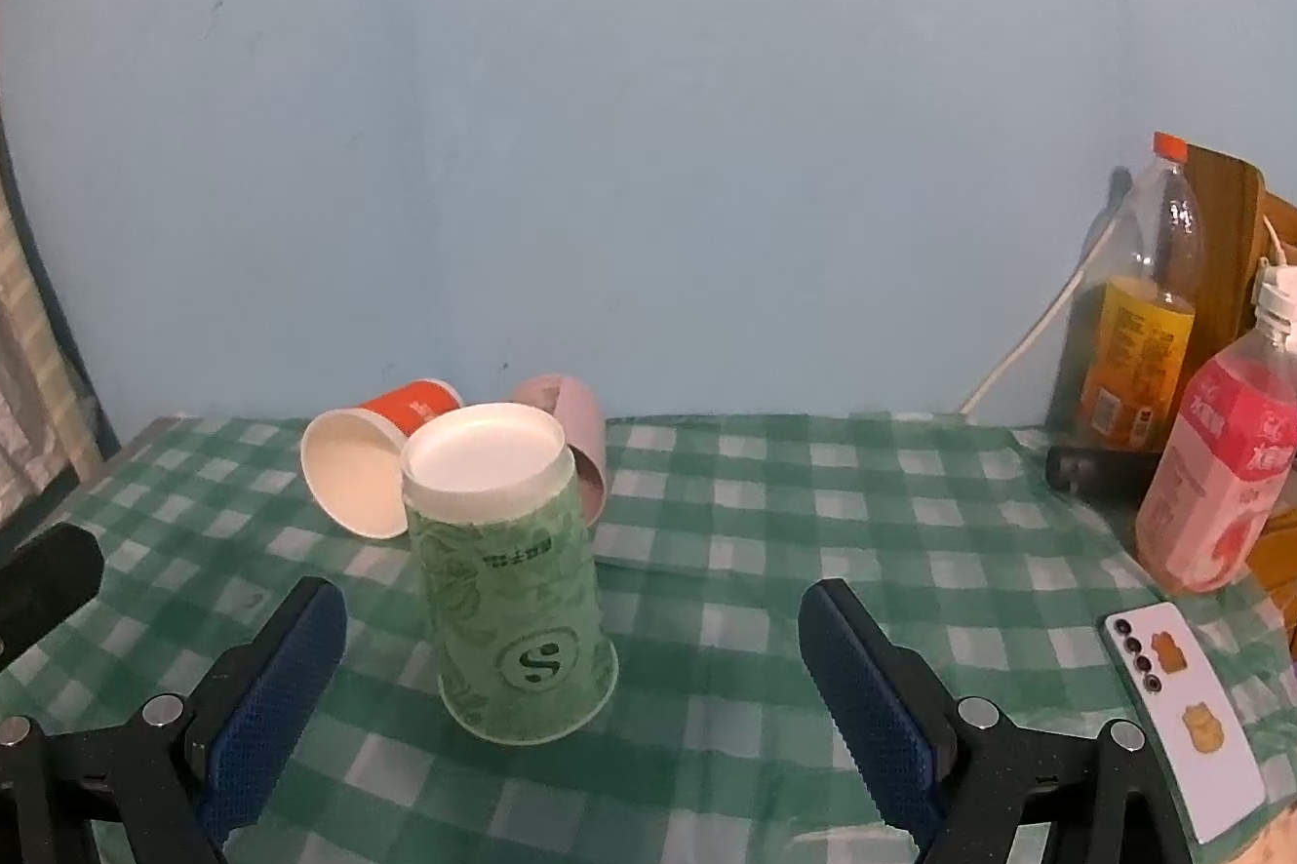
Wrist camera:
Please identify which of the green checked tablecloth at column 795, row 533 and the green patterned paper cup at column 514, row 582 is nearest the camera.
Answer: the green patterned paper cup
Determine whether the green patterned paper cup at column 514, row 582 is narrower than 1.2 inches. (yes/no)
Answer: no
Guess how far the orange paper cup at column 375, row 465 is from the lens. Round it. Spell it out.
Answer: fifteen inches
